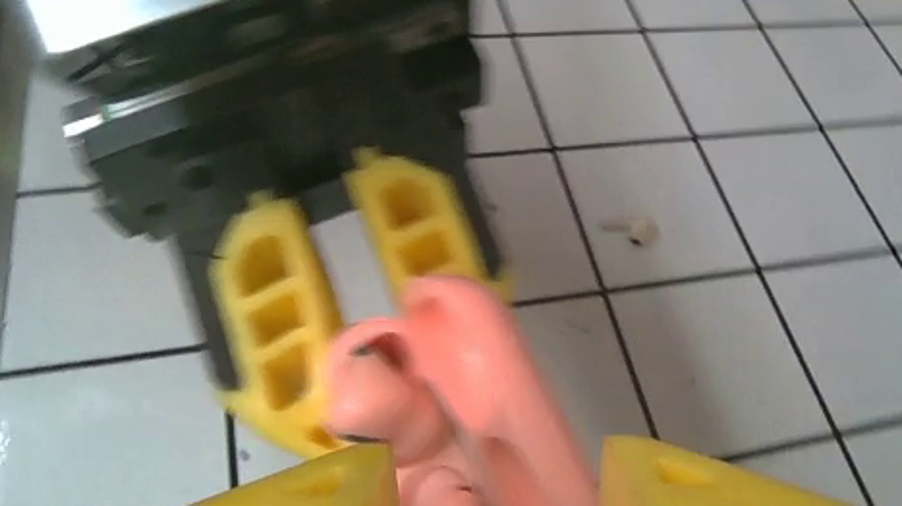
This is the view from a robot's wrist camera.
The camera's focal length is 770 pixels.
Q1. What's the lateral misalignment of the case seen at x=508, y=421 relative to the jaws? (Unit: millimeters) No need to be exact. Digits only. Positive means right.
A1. 3

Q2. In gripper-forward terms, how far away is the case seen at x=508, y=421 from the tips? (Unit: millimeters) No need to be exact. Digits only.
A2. 30

